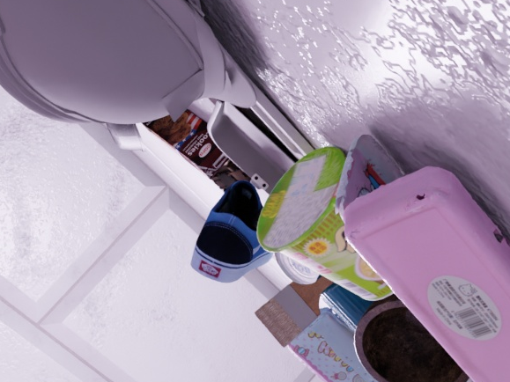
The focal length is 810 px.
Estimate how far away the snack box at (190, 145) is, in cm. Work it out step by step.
Endpoints: (162, 118), (227, 169)
Real size ≈ 10.8 cm
Size in the image = sqrt((227 - 162)^2 + (169 - 118)^2) = 83 px
Depth = focal length * real size / size in the image = 810 * 10.8 / 83 = 105.4 cm
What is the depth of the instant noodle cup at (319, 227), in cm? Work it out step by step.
Endpoints: (320, 147), (371, 301)
Real size ≈ 13.2 cm
Size in the image = sqrt((371 - 320)^2 + (301 - 147)^2) = 162 px
Depth = focal length * real size / size in the image = 810 * 13.2 / 162 = 66.0 cm
